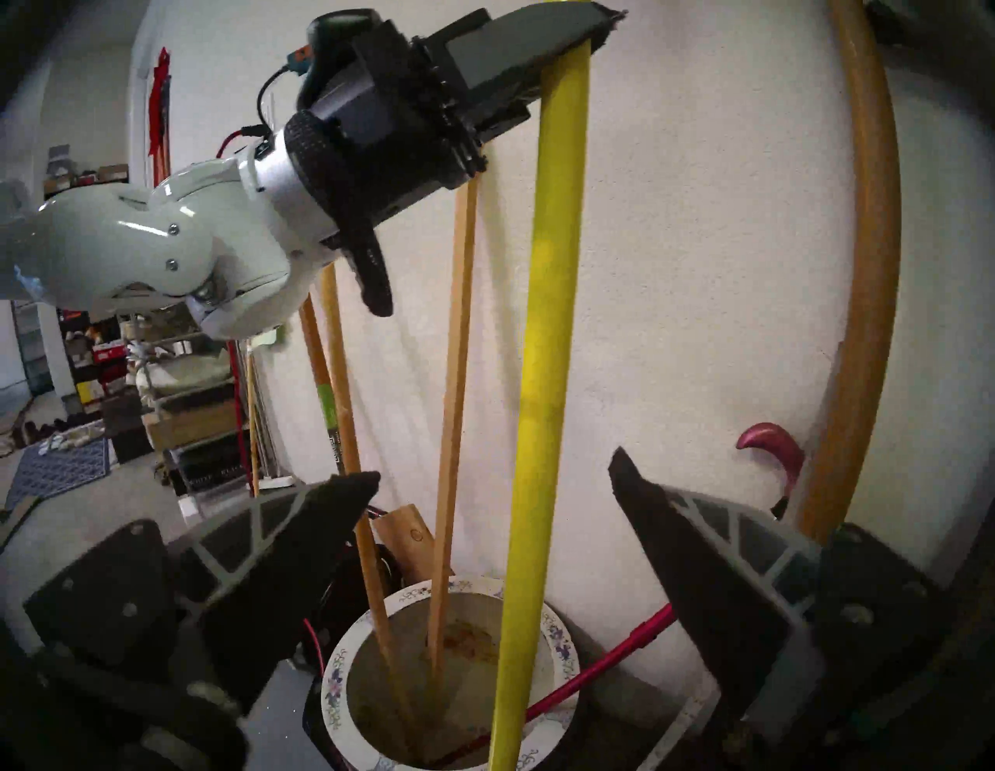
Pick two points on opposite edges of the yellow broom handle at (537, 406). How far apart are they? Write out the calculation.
Real size: about 2.2 cm
Opposite edges: (520, 405), (564, 408)
Apparent size = sqrt((564 - 520)^2 + (408 - 405)^2) = 44 px
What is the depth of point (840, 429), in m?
0.234
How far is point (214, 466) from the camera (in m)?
1.188
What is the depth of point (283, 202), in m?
0.175
